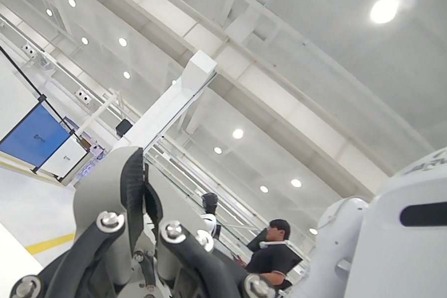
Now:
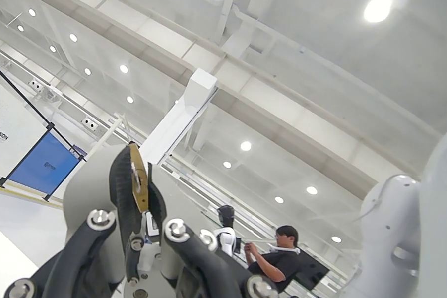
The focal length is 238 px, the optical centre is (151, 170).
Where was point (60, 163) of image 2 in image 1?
[49, 136]
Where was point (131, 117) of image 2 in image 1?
[126, 93]
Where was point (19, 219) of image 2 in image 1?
[7, 190]
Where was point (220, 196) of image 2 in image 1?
[207, 181]
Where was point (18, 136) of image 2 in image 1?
[8, 105]
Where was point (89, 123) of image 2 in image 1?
[82, 96]
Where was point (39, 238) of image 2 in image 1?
[27, 210]
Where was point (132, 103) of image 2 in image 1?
[128, 79]
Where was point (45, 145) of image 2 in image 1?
[35, 117]
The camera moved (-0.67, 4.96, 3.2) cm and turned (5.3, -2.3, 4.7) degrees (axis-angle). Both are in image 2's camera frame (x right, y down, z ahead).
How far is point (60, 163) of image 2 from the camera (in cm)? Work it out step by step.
In image 1: (49, 136)
Lens distortion: small
With the camera's turn undone = (49, 136) rotated by (-5.3, 2.3, -4.7) degrees = (59, 166)
Parallax in y = 166 - 163 = 3 px, too small to triangulate
Depth ≈ 433.6 cm
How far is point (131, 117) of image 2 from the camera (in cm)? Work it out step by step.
In image 1: (126, 93)
Lens distortion: small
With the camera's turn undone = (126, 93) rotated by (-5.3, 2.3, -4.7) degrees = (131, 119)
Parallax in y = 119 - 117 = 2 px, too small to triangulate
Depth ≈ 784.1 cm
